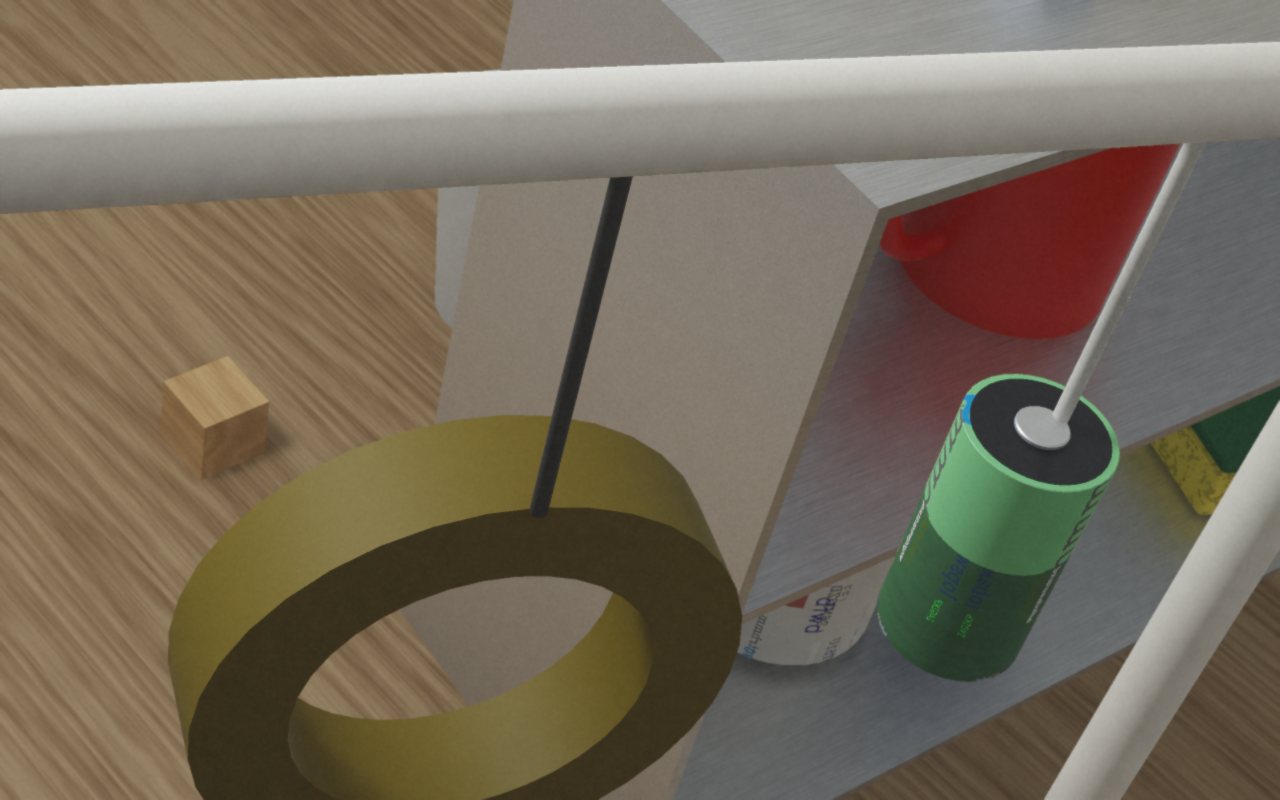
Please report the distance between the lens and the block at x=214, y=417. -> 81.6 centimeters
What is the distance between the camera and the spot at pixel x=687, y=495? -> 40.4 centimeters
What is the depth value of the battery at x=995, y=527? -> 39.7 centimeters
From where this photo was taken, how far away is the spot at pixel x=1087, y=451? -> 39.7 centimeters
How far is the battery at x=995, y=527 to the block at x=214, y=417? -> 48.6 centimeters
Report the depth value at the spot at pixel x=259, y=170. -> 27.8 centimeters
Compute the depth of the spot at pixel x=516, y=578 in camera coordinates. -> 71.4 centimeters
